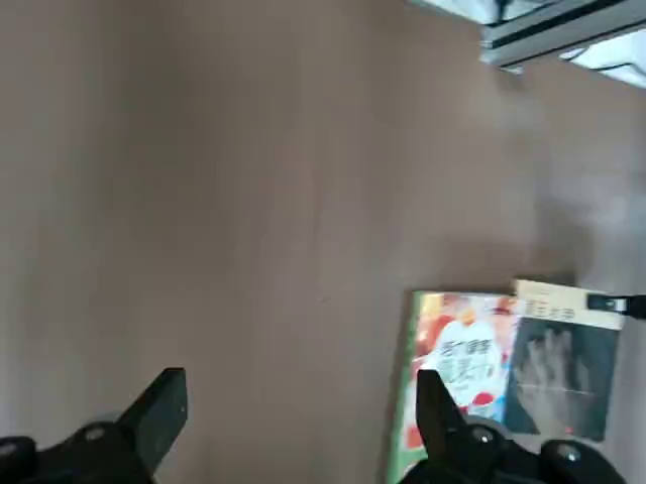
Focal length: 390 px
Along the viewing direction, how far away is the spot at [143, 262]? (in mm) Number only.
294
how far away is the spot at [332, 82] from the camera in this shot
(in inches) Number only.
14.0
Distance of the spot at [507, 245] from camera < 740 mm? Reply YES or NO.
YES
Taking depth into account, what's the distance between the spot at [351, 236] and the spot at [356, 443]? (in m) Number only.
0.223
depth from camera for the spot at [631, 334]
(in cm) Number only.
72.3
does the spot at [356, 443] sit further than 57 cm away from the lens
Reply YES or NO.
NO
